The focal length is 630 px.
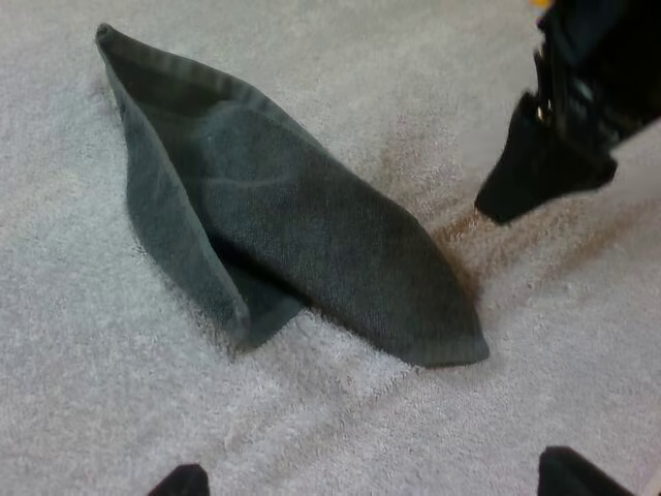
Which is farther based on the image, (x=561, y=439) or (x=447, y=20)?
(x=447, y=20)

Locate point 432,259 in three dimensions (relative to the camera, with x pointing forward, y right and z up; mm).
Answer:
(357, 51, 0)

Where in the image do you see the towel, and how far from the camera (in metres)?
[280, 217], 0.358 metres

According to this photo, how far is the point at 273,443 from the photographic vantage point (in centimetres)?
29.2

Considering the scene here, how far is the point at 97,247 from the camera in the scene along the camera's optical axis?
33.3 centimetres

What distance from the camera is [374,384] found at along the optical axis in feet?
1.027

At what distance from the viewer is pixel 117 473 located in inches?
10.80

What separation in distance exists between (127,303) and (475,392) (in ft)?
0.592

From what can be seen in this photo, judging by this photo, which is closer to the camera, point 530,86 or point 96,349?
point 96,349

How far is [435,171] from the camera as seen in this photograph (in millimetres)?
392

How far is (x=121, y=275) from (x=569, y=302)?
0.242m

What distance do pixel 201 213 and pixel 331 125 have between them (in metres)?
0.104

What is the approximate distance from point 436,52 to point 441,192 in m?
0.128

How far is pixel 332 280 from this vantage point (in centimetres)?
34.6

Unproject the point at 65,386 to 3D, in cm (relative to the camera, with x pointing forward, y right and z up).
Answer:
(29.1, -12.7, -5.9)

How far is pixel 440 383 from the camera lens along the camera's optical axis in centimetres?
31.8

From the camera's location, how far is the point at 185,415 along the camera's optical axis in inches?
11.54
